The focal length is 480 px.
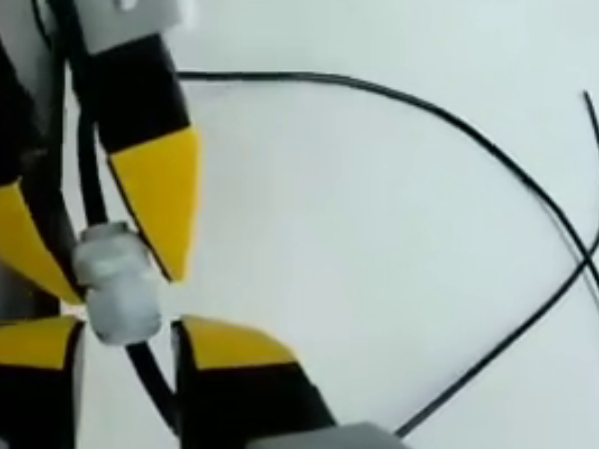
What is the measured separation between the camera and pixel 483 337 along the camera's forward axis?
29.9cm

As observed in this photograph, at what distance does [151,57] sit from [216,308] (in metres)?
0.178

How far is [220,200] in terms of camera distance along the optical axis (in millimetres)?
278

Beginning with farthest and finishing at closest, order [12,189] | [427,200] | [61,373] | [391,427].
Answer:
[427,200] → [391,427] → [12,189] → [61,373]

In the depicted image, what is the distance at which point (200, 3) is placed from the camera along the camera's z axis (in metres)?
0.343

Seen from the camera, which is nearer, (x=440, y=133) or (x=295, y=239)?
(x=295, y=239)

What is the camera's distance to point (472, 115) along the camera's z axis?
383 mm

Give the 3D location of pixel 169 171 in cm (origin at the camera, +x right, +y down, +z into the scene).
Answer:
(-3.1, -1.3, 11.1)

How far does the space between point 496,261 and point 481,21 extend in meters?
0.275

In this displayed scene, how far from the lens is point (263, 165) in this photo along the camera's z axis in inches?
11.71

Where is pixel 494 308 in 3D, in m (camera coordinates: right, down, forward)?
(0.140, 0.064, 0.311)

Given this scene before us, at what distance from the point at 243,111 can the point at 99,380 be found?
0.193 m

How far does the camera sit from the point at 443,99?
38.0cm

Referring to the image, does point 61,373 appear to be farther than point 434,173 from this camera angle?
No

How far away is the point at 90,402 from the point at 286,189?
16.8 cm

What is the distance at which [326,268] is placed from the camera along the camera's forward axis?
0.929 feet

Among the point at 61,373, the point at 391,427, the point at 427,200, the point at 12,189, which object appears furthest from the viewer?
the point at 427,200

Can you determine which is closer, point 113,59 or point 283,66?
point 113,59

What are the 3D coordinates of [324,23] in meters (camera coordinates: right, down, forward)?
(0.027, -0.165, 0.376)

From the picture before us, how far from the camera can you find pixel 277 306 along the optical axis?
0.264m

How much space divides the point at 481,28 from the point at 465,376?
1.140ft

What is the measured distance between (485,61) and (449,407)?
31.5 cm

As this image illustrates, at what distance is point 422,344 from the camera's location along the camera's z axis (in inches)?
11.16
